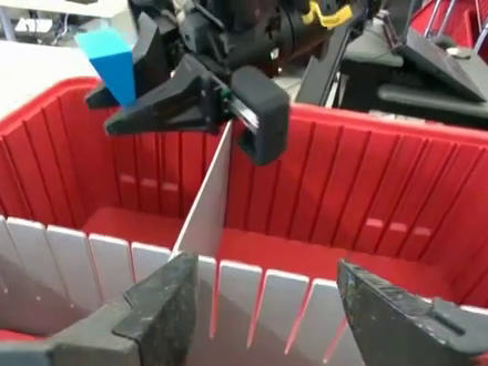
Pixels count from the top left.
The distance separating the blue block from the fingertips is 188 mm.
